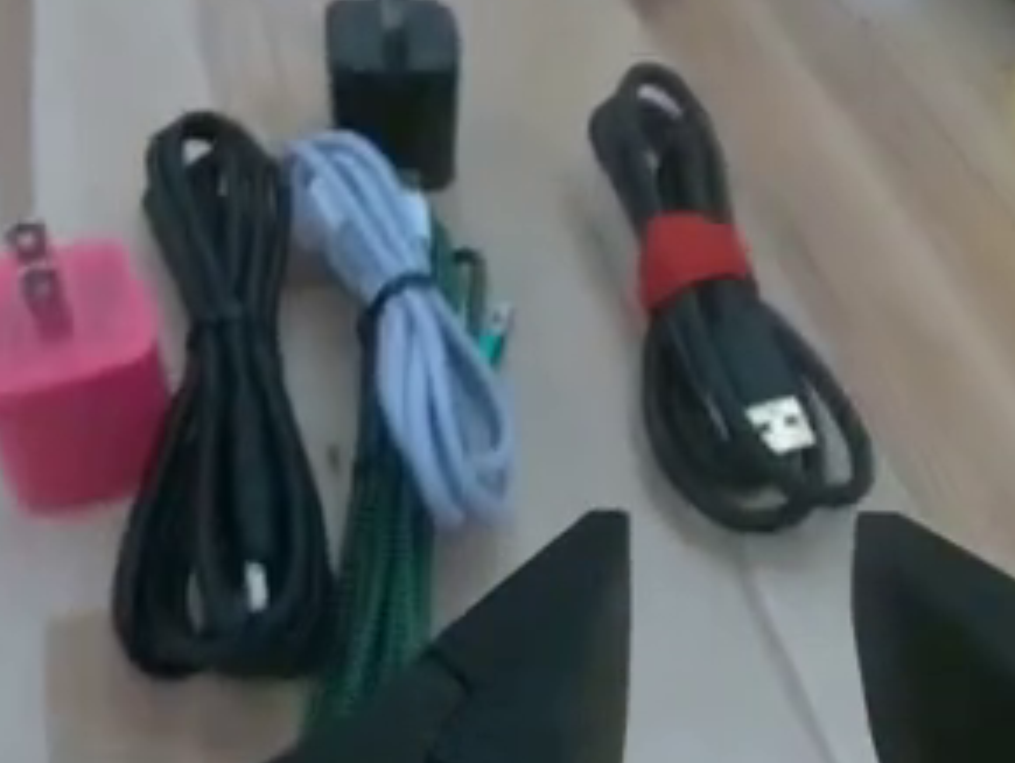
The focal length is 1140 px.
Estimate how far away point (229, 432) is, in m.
0.216
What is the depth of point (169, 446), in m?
0.211
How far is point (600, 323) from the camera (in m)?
0.279
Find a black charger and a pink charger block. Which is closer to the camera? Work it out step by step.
Black charger: pixel (393, 71), depth: about 27.0 cm
Pink charger block: pixel (50, 369), depth: about 19.9 cm
Depths: 19.9 < 27.0
Answer: pink charger block
